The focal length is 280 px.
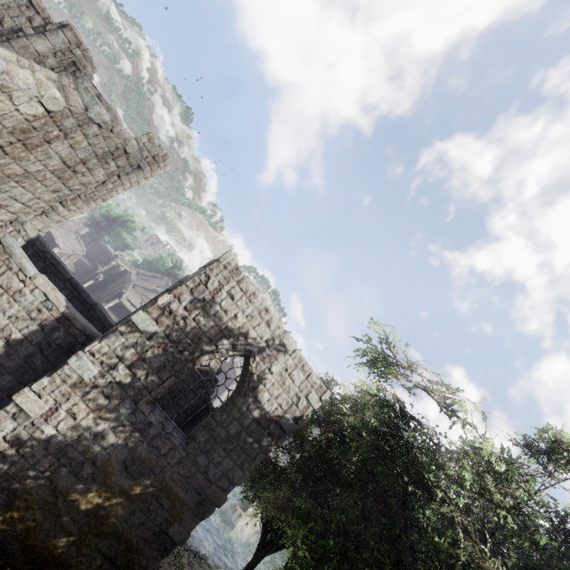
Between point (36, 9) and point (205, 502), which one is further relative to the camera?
point (36, 9)

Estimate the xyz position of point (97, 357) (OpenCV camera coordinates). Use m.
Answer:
(-4.87, 1.89, 7.41)

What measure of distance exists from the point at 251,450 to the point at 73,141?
1084cm

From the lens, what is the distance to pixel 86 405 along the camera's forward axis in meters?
7.32

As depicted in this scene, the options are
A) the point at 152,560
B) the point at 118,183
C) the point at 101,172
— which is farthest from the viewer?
the point at 118,183

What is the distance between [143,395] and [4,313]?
4.34m

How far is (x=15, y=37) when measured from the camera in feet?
35.3

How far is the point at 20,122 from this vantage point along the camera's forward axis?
6.79 metres

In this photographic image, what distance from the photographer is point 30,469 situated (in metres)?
6.88

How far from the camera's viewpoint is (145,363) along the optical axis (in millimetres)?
7832

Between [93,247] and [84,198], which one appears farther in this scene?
[93,247]

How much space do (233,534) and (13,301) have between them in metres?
31.4

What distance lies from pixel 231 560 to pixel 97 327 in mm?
23744

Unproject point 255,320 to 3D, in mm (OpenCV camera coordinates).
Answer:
(-943, 1112, 9008)

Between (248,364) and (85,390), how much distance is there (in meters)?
4.30

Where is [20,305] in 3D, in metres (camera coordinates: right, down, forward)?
(-7.27, 0.55, 7.82)

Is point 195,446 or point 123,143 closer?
point 195,446

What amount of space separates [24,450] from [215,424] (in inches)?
177

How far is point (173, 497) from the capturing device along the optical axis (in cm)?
808

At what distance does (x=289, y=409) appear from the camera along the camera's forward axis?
945 centimetres

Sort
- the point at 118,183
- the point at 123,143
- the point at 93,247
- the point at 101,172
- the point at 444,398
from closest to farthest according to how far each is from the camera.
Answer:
the point at 444,398, the point at 123,143, the point at 101,172, the point at 118,183, the point at 93,247

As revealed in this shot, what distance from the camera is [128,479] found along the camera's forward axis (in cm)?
767

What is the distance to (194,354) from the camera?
8.31 meters
